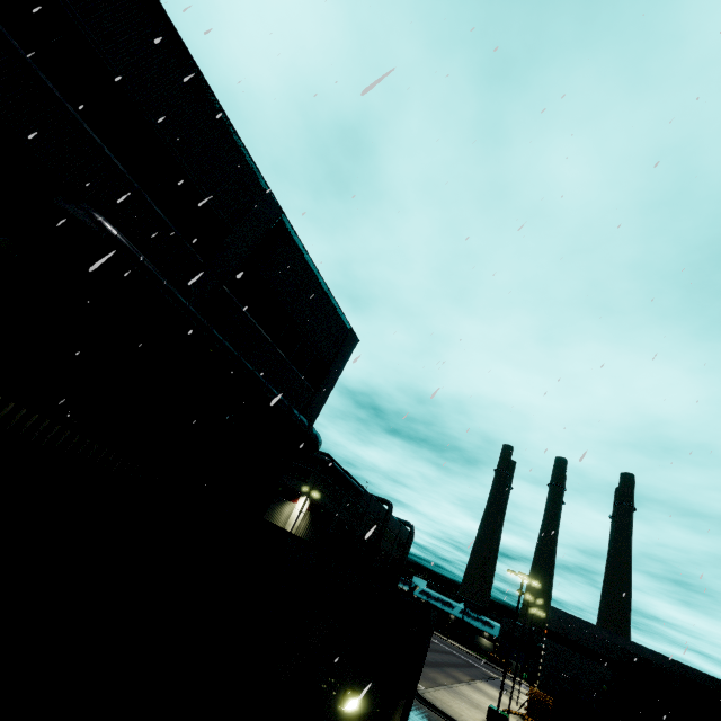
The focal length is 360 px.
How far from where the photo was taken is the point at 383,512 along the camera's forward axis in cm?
6222

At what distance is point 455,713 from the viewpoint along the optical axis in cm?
2366

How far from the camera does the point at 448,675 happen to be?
39.1 metres

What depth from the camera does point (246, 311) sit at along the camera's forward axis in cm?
1377

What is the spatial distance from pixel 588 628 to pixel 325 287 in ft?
165

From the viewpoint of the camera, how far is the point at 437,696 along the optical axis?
2567cm

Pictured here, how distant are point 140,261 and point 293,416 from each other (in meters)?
7.96

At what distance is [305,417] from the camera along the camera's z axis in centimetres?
1711

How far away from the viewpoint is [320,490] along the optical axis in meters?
46.3

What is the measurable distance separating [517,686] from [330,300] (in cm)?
7921

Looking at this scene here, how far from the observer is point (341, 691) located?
23.0ft

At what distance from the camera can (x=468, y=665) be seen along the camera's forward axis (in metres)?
58.4

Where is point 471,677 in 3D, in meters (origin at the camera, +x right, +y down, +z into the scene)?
(14.26, 40.74, 46.31)

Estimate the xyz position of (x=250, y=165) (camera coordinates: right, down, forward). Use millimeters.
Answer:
(-3992, -7104, 13102)

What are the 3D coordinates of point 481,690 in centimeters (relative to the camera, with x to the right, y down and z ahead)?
(1298, 3531, 3862)
